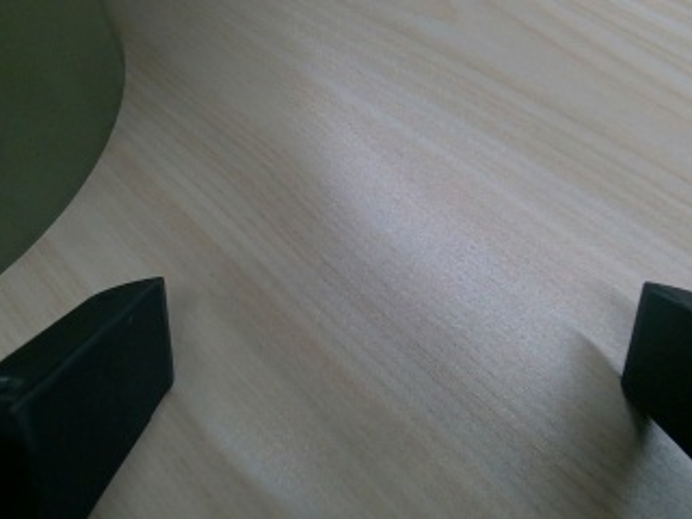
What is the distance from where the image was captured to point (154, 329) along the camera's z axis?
0.089 meters

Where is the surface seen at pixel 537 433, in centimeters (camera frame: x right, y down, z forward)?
(4.8, 4.4, 11.8)

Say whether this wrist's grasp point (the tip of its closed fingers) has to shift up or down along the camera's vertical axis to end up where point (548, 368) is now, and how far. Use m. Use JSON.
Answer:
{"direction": "down", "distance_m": 0.022}

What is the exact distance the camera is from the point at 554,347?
0.124 meters

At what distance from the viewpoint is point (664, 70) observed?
15.6 cm

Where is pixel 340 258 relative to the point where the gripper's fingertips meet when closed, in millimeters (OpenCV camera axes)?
(-11, -7, 29)

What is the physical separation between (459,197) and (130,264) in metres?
0.103

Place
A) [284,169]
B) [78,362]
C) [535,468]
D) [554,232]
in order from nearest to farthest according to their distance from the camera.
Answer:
[78,362] < [535,468] < [554,232] < [284,169]

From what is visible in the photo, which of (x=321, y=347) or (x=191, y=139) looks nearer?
(x=321, y=347)

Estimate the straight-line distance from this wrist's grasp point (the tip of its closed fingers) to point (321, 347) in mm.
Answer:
30

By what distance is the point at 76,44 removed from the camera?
13.9cm

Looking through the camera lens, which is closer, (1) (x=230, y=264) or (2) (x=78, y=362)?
(2) (x=78, y=362)

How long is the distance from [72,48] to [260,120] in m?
0.059

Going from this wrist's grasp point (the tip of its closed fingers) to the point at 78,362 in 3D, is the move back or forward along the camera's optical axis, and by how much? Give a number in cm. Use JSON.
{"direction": "back", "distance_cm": 4.6}

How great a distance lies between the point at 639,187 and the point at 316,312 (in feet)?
0.338

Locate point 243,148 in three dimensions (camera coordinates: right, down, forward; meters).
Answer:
(-0.035, -0.038, 0.162)

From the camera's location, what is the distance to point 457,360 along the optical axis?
0.127 metres

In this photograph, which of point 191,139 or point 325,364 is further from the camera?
point 191,139

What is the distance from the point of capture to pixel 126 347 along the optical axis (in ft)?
0.257

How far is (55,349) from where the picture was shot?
0.066m

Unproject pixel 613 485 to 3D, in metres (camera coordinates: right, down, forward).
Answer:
(0.063, 0.053, 0.109)

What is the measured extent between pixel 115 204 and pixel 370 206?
0.273 feet

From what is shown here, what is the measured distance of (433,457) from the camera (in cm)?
11.6

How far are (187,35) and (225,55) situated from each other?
0.067ft

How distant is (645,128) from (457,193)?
6.4 centimetres

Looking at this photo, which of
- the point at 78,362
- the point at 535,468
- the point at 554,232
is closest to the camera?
the point at 78,362

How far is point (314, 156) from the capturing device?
0.158 meters
